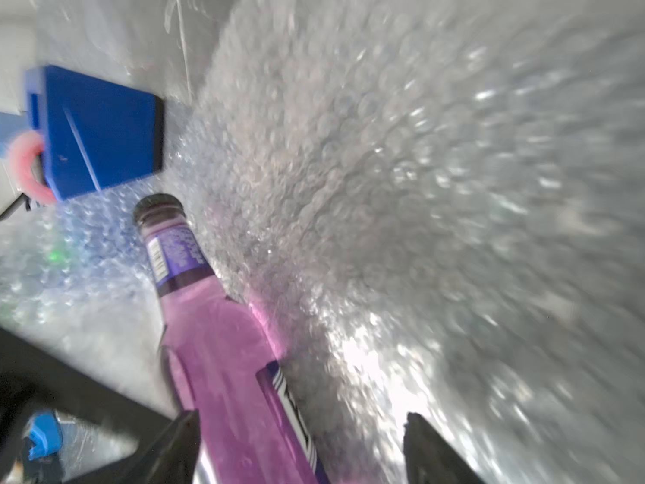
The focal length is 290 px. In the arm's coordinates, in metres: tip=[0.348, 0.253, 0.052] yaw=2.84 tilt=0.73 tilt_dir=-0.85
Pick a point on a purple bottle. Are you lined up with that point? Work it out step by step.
Purple bottle: pixel (228, 380)
Where the gripper would land if lowered vertically: (364, 373)
Offset right in the picture ≈ -0.048 m
Offset up in the picture ≈ -0.003 m
Picture right, in the arm's axes = (cos(yaw), sin(yaw)) = (cos(2.84), sin(2.84)) = (-0.955, 0.297)
Picture up, in the arm's axes = (-sin(yaw), cos(yaw)) = (-0.297, -0.955)
Move = offset right × picture right + offset up × picture up = -0.048 × (-0.955, 0.297) + (-0.003) × (-0.297, -0.955) = (0.047, -0.011) m
New position = tip + move = (0.348, 0.253) + (0.047, -0.011) = (0.395, 0.242) m
Length of the move = √(0.047² + (-0.011)²) = 0.048 m
Lined up (within 0.02 m)? 0.048 ≥ 0.02, so no
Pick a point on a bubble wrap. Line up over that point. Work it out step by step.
Bubble wrap: pixel (450, 180)
Where the gripper would land if lowered vertically: (364, 373)
Offset right in the picture ≈ 0.030 m
Offset up in the picture ≈ 0.075 m
Picture right, in the arm's axes = (cos(yaw), sin(yaw)) = (cos(2.84), sin(2.84)) = (-0.955, 0.297)
Picture up, in the arm's axes = (-sin(yaw), cos(yaw)) = (-0.297, -0.955)
Move = offset right × picture right + offset up × picture up = 0.030 × (-0.955, 0.297) + 0.075 × (-0.297, -0.955) = (-0.051, -0.063) m
New position = tip + move = (0.348, 0.253) + (-0.051, -0.063) = (0.297, 0.190) m
Length of the move = √((-0.051)² + (-0.063)²) = 0.081 m
Already lined up (within 0.02 m)? 0.081 ≥ 0.02, so no
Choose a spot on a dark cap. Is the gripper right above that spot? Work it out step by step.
Dark cap: pixel (151, 202)
Where the gripper would land if lowered vertically: (364, 373)
Offset right in the picture ≈ -0.112 m
Offset up in the picture ≈ 0.072 m
Picture right, in the arm's axes = (cos(yaw), sin(yaw)) = (cos(2.84), sin(2.84)) = (-0.955, 0.297)
Picture up, in the arm's axes = (-sin(yaw), cos(yaw)) = (-0.297, -0.955)
Move = offset right × picture right + offset up × picture up = -0.112 × (-0.955, 0.297) + 0.072 × (-0.297, -0.955) = (0.086, -0.102) m
New position = tip + move = (0.348, 0.253) + (0.086, -0.102) = (0.434, 0.151) m
Length of the move = √(0.086² + (-0.102)²) = 0.133 m
Lined up (within 0.02 m)? 0.133 ≥ 0.02, so no
